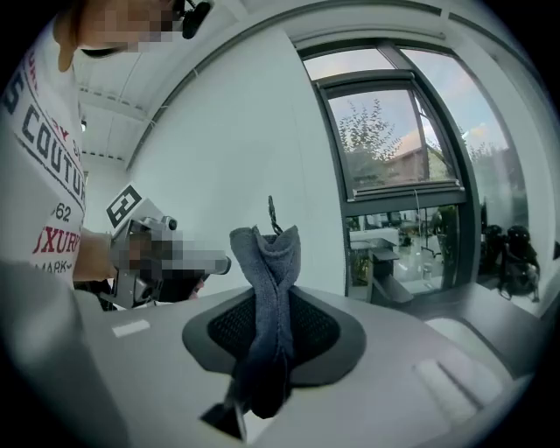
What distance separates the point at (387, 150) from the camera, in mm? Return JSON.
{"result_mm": 554}

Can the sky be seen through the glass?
Yes, it can.

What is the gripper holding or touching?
A dark blue-grey cloth.

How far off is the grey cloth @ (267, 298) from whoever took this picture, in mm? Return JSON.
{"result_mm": 91}

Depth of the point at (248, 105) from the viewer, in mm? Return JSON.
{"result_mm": 532}

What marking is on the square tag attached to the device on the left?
It has a blocky black-and-white pattern.

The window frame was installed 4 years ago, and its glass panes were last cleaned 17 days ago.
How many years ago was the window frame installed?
The window frame was installed 4 years ago.

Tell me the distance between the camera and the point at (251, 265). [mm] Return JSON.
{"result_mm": 97}

